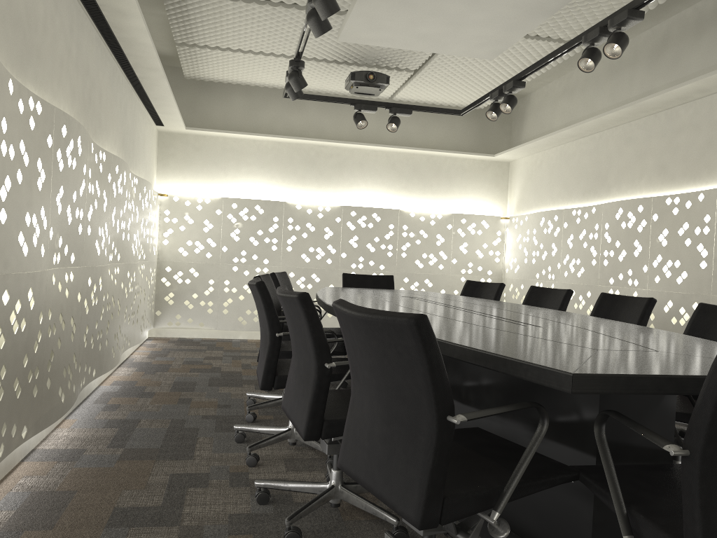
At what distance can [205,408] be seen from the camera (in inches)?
135

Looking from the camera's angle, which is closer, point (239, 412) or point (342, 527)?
point (342, 527)

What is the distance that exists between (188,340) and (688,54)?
4766 millimetres

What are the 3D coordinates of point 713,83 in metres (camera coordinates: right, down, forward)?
(2.12, -1.11, 3.71)

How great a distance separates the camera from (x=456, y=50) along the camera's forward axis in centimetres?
375

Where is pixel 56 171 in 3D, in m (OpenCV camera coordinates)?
(-1.23, -0.39, 2.53)

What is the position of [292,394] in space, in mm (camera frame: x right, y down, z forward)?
(-219, 414, 2056)

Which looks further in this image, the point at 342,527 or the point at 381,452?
the point at 342,527

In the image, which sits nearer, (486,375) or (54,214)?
(486,375)

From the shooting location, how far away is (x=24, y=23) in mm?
2256

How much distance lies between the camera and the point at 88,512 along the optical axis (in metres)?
2.01

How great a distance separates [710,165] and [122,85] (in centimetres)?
386

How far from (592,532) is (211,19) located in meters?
4.03

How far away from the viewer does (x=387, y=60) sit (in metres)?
5.06

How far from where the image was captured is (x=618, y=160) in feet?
16.0

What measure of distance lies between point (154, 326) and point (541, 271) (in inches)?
147

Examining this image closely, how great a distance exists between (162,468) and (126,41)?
2375mm

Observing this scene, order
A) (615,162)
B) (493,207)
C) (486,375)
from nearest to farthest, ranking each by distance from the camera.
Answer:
(486,375), (615,162), (493,207)

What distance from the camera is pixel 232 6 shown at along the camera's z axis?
4096mm

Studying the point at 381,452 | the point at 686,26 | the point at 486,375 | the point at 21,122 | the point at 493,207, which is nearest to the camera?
the point at 381,452

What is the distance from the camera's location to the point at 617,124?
4836mm

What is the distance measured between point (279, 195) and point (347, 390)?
431cm

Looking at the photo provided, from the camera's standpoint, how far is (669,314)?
4.10 m
